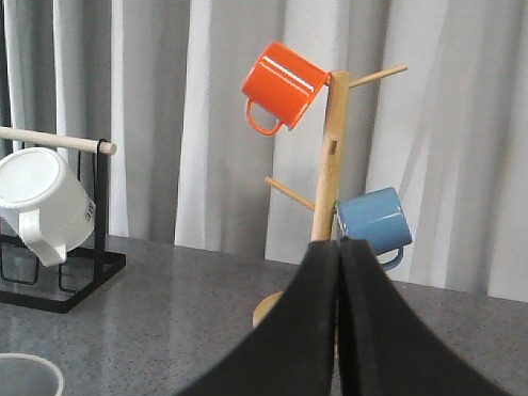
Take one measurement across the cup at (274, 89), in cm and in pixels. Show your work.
Physical span ≈ 6.7 cm
Opposite edges: (249, 74), (305, 109)
Span in the image = √((305 − 249)² + (109 − 74)²) = 66 px
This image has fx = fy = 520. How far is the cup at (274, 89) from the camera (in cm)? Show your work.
Depth = focal length × physical span / span in the image = 520 × 6.7 / 66 = 52.8 cm
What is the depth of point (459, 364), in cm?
6.9
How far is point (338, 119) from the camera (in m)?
0.533
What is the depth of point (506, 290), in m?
0.719
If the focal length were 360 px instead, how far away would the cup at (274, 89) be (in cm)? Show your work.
Depth = focal length × physical span / span in the image = 360 × 6.7 / 66 = 36.5 cm
